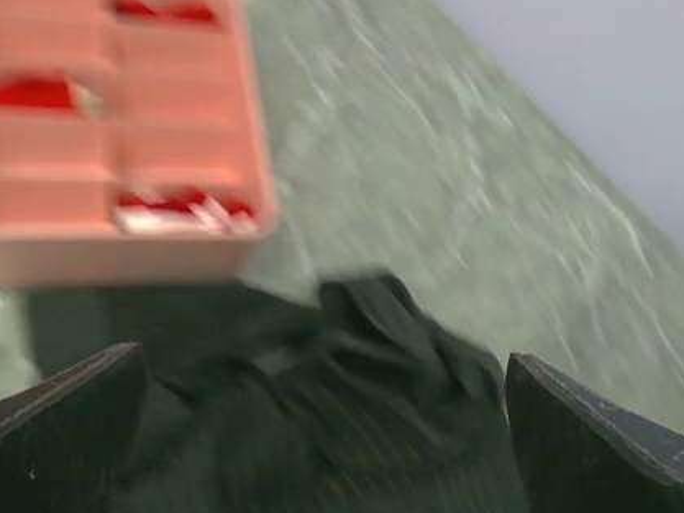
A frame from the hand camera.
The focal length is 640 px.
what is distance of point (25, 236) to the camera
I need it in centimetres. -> Approximately 42.5 cm.
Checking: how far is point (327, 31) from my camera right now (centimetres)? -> Approximately 76.0 cm.
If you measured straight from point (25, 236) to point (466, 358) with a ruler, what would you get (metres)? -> Approximately 0.316 m.
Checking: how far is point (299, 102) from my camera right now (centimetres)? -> Approximately 68.3 cm.
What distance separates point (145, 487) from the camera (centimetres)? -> Approximately 38.4 cm.
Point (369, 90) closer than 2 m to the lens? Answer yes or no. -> Yes.
